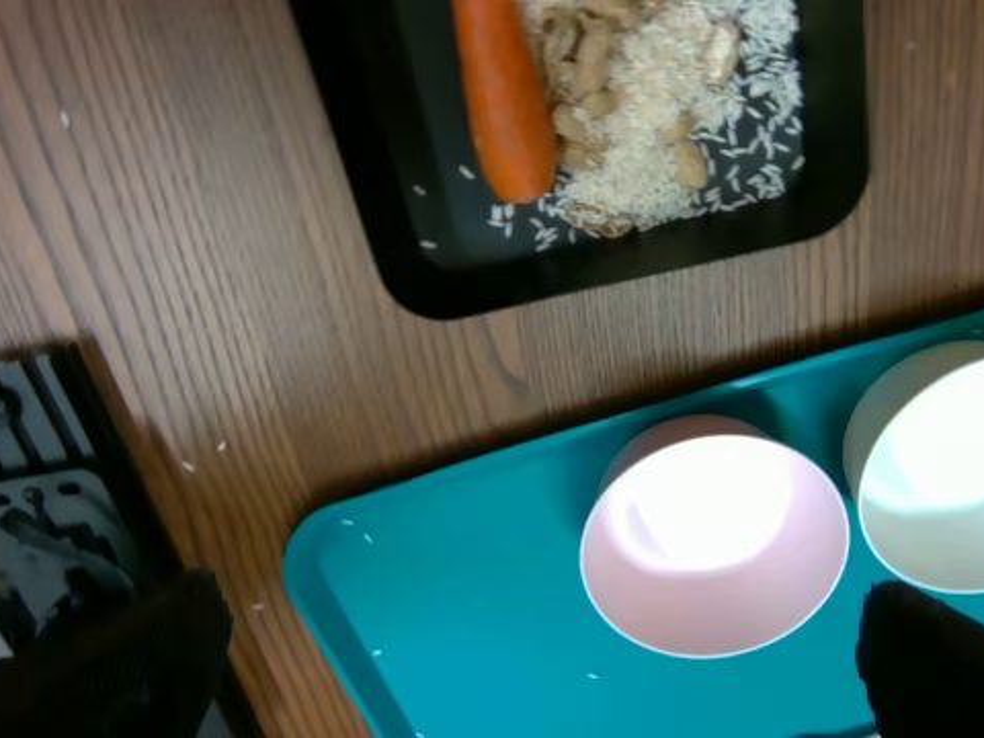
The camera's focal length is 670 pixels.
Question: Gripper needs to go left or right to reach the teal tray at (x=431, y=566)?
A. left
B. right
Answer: A. left

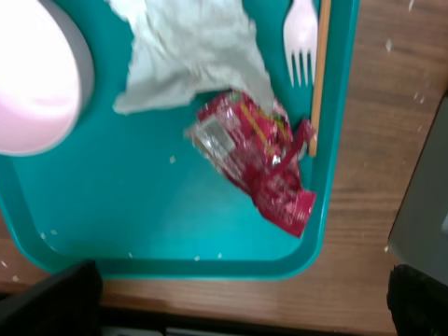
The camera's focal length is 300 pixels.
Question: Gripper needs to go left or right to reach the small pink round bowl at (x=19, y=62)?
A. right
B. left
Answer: B. left

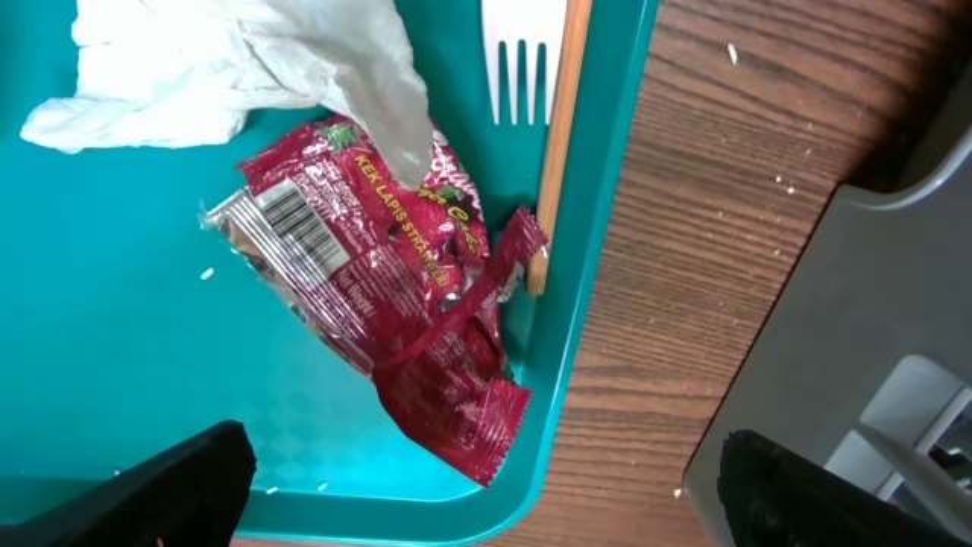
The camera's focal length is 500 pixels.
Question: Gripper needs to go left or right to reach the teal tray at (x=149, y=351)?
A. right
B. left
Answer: B. left

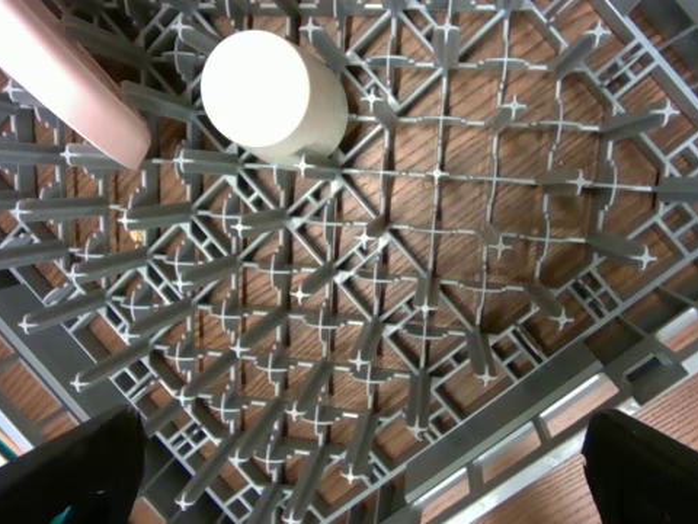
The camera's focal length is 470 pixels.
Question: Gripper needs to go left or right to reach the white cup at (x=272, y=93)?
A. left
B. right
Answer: A. left

